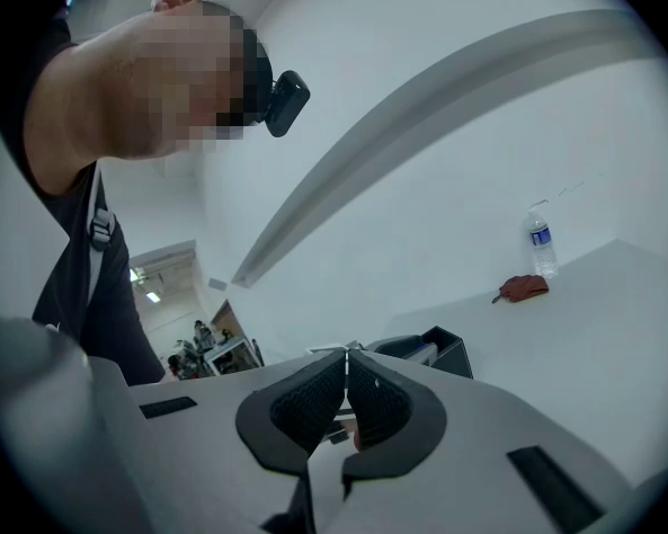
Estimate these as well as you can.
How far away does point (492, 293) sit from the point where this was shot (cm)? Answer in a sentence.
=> The depth of point (492, 293) is 45.1cm.
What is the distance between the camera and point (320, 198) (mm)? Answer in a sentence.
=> The distance from the camera to point (320, 198) is 743mm.
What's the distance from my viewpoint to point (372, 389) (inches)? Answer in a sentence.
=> The estimated depth of point (372, 389) from the camera is 3.0in.
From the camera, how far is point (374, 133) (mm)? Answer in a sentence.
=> Measured from the camera, point (374, 133) is 482mm away.
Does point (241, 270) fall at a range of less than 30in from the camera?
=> no
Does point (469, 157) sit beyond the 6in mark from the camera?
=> yes
